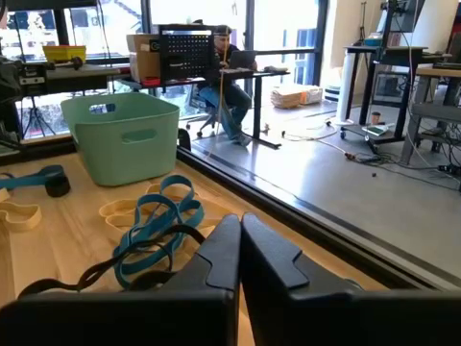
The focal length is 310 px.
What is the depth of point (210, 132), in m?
3.884
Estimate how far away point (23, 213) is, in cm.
45.4
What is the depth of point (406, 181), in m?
2.568
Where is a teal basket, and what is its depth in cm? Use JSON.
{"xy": [122, 124], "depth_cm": 48.3}
